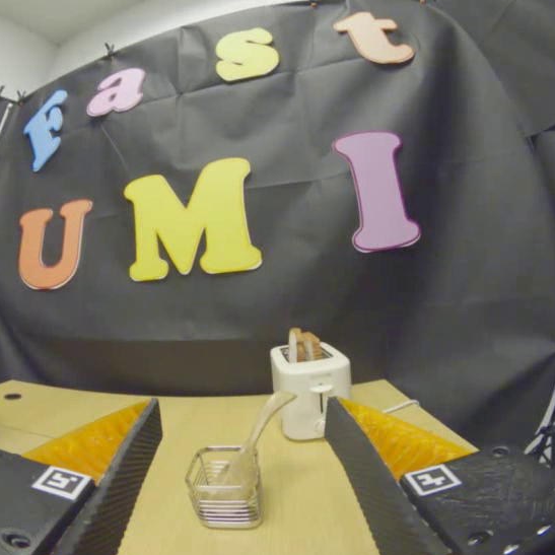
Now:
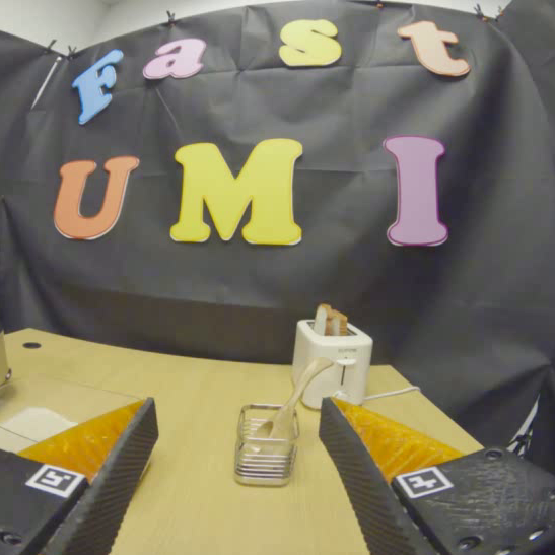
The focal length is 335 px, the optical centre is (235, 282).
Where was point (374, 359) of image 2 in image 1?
[360, 378]
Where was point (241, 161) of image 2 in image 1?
[190, 189]
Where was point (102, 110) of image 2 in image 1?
[53, 154]
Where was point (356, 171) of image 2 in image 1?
[310, 180]
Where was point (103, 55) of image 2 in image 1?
[49, 97]
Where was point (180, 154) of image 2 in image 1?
[129, 190]
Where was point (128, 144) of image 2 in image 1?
[80, 186]
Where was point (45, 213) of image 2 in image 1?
[10, 266]
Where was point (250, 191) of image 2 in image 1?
[202, 218]
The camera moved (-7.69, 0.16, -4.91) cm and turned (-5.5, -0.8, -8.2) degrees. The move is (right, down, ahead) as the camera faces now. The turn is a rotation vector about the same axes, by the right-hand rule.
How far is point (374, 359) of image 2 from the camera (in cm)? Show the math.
In image 1: (360, 378)
Lens distortion: too large to triangulate
Depth by eye ≈ 79.3 cm
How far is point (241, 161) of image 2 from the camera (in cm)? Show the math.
In image 1: (190, 189)
Lens distortion: too large to triangulate
Depth by eye ≈ 85.6 cm
